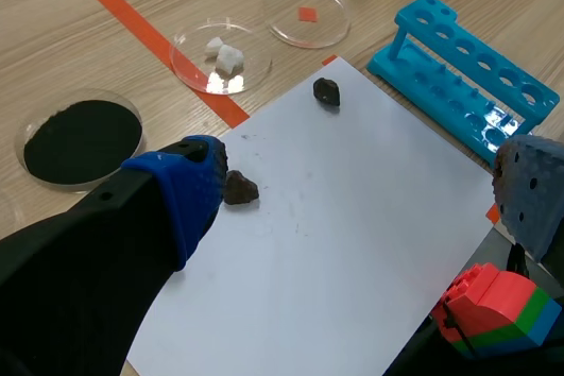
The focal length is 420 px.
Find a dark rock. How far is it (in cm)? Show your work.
Location: (239, 189)
Edges: (240, 172), (240, 204)
Apparent size = 204 - 172 = 32 px
Physical size ~ 2.4 cm
Distance from the camera = focal length * physical size / apparent size = 420 * 2.4 / 32 = 31.5 cm
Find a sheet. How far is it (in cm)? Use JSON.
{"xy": [332, 249], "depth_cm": 31.2}
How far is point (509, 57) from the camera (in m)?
0.466
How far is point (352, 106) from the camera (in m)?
0.389
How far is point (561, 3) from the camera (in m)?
0.544
